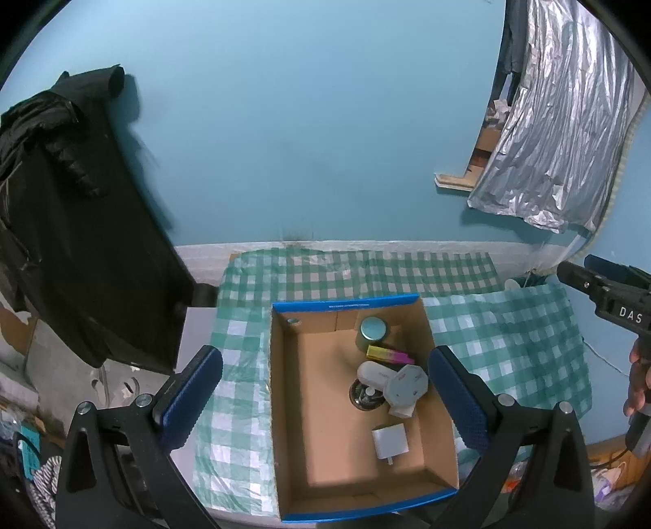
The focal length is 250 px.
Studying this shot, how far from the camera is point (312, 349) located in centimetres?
42.3

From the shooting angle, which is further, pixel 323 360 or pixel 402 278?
pixel 402 278

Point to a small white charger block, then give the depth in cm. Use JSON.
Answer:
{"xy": [390, 439], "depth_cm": 30.7}

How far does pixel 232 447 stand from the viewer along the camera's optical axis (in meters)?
0.314

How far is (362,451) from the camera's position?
0.317 metres

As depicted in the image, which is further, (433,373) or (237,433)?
(237,433)

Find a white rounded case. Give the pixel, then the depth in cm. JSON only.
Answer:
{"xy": [372, 374], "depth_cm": 34.5}

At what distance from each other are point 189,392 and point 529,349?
24.51 inches

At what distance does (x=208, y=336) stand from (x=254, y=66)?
0.617m

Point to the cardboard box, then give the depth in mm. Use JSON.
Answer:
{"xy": [325, 460], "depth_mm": 310}

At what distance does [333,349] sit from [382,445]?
186 millimetres

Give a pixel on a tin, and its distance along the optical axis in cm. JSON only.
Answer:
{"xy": [372, 331], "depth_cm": 37.7}

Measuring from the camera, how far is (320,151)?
648 millimetres

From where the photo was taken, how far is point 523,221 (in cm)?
83.8

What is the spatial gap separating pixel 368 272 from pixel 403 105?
0.587 meters

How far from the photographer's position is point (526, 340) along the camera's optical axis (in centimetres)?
41.4

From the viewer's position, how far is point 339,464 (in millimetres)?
305

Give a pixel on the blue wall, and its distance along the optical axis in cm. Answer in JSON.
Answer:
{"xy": [285, 122], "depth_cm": 56.6}

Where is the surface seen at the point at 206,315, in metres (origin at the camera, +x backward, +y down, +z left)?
(-0.455, 0.083, 0.232)

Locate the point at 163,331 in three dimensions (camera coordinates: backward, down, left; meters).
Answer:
(-0.849, 0.234, 0.648)

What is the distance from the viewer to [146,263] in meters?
0.746

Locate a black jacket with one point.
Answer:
(61, 203)
